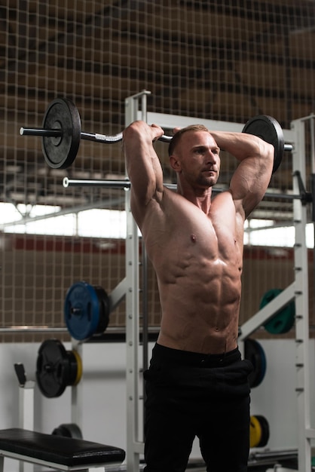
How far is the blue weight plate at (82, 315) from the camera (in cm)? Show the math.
Endpoints: (81, 281), (81, 340)
Physical size ≈ 29.6 cm
Apparent size = 340 - 281 = 59 px
Focal length ≈ 800 px
Depth = focal length × physical size / apparent size = 800 × 29.6 / 59 = 401.4 cm
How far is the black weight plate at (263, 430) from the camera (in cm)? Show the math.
Endpoints: (262, 415), (263, 447)
Physical size ≈ 17.6 cm
Apparent size = √((263 - 262)² + (447 - 415)²) = 32 px
Depth = focal length × physical size / apparent size = 800 × 17.6 / 32 = 440.0 cm
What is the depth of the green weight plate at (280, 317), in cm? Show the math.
Endpoints: (277, 288), (277, 334)
Physical size ≈ 24.9 cm
Apparent size = 334 - 288 = 46 px
Depth = focal length × physical size / apparent size = 800 × 24.9 / 46 = 433.0 cm
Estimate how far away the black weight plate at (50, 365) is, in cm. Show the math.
Endpoints: (52, 339), (52, 398)
Physical size ≈ 29.7 cm
Apparent size = 398 - 339 = 59 px
Depth = focal length × physical size / apparent size = 800 × 29.7 / 59 = 402.7 cm
